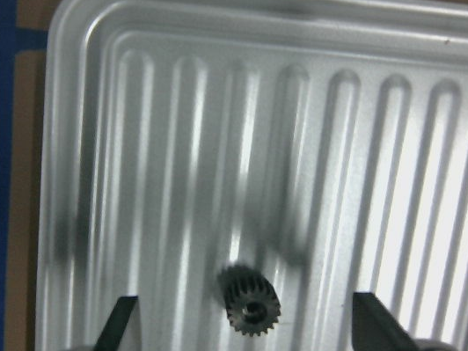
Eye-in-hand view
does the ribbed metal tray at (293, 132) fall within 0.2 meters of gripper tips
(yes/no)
yes
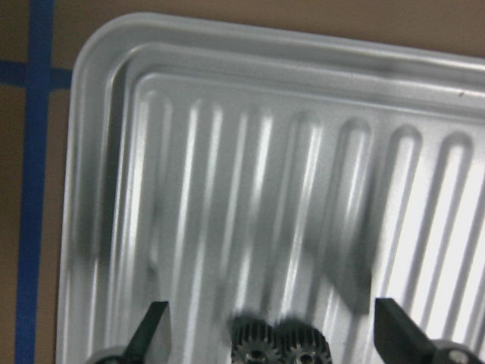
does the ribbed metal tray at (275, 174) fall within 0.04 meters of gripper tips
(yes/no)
no
